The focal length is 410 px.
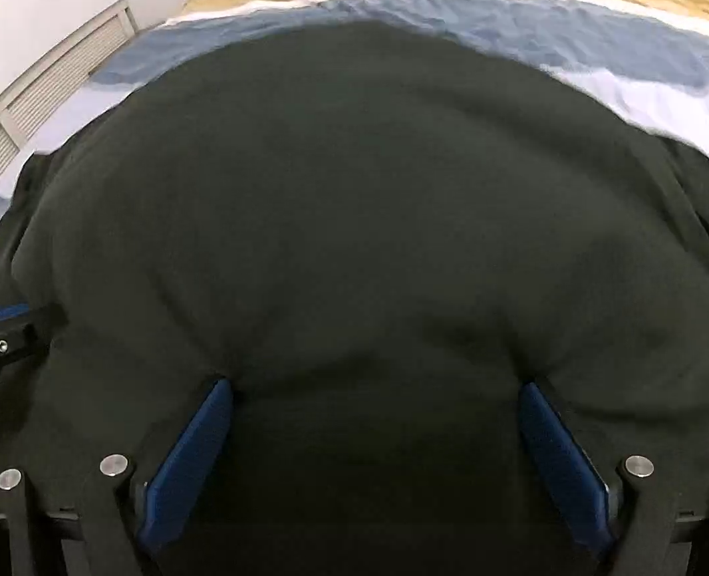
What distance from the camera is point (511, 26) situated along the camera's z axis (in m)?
0.485

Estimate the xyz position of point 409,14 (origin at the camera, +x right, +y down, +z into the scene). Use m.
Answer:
(0.084, -0.442, 0.559)

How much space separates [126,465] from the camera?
0.070 m

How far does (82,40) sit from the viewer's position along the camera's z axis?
1.181 metres

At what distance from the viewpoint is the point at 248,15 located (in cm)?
74.0

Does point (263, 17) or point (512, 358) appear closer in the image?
point (512, 358)

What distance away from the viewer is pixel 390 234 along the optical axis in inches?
4.33

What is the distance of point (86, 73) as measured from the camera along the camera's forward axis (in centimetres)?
126.3

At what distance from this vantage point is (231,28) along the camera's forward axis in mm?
704

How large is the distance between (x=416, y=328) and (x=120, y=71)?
2.992 feet

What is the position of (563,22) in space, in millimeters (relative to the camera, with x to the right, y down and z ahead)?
(320, -407, 481)

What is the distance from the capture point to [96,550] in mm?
48

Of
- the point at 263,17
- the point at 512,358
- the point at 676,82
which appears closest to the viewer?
the point at 512,358

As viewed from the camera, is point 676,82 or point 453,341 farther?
point 676,82

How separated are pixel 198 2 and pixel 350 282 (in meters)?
1.221

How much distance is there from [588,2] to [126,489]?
871 mm

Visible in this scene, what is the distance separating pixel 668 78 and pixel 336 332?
54.4 centimetres

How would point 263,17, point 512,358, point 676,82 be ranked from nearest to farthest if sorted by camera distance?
point 512,358
point 676,82
point 263,17

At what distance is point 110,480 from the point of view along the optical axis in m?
0.065

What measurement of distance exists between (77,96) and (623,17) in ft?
3.516

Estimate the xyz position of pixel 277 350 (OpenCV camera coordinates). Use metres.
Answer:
(-0.021, 0.017, 0.109)

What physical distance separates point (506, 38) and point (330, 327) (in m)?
0.543
